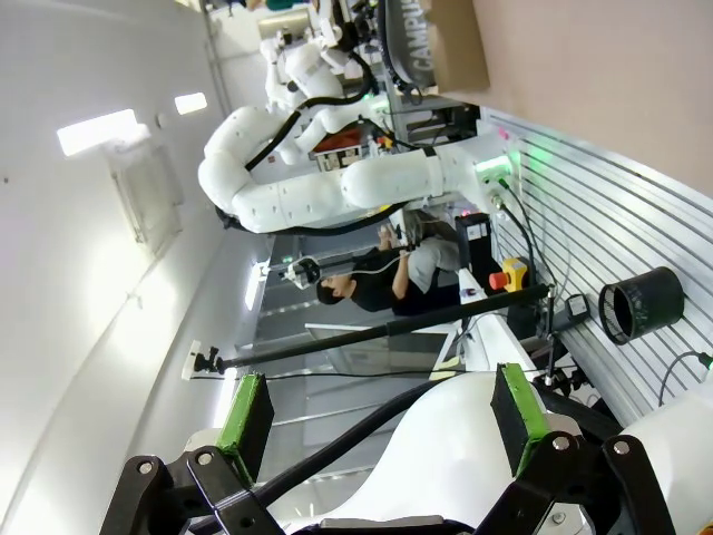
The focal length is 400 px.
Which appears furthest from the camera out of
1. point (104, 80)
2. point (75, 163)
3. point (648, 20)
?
point (104, 80)

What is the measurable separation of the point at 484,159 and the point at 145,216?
2.570 m

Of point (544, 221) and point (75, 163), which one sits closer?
point (544, 221)

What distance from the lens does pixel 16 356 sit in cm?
130.2

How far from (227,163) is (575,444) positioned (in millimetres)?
934

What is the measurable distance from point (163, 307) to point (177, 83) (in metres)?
2.507

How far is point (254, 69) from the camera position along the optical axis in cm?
534.2

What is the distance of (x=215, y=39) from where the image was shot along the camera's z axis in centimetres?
509.4

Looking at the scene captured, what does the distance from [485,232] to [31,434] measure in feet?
8.474

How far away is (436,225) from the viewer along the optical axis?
2802 mm

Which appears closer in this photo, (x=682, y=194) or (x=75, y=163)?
(x=682, y=194)

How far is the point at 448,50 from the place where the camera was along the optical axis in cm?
52.5

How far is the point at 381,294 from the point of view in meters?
2.832

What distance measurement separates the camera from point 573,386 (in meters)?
0.771

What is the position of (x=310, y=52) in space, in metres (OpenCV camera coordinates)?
(-0.120, -0.581, 0.947)

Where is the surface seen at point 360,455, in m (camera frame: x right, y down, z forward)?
(0.034, 1.445, 3.064)

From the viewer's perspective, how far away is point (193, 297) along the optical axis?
10.477 ft

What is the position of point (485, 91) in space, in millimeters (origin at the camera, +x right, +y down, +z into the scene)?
(202, -288, 571)

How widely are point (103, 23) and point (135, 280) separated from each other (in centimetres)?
206.6

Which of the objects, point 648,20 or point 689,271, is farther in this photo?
point 689,271

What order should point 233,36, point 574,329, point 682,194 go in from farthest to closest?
point 233,36 → point 574,329 → point 682,194

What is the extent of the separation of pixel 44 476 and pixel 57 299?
0.873 meters

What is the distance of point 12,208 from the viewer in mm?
1411
